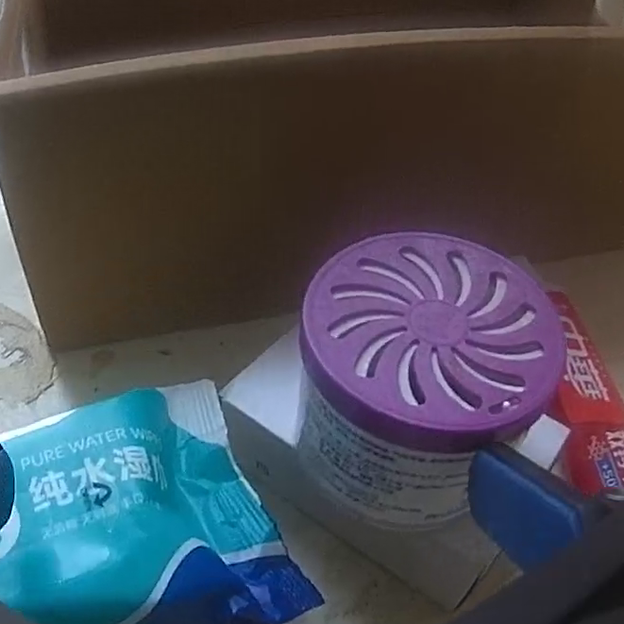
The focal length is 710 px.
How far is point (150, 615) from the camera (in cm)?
18.9
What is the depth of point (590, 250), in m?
0.376
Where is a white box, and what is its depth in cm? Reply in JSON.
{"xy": [447, 559], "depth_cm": 22.8}
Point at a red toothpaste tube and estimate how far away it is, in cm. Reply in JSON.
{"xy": [604, 452], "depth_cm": 26.5}
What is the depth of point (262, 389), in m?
0.270
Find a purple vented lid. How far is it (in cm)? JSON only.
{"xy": [431, 342], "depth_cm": 21.2}
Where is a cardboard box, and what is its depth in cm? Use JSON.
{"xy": [232, 77], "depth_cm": 25.9}
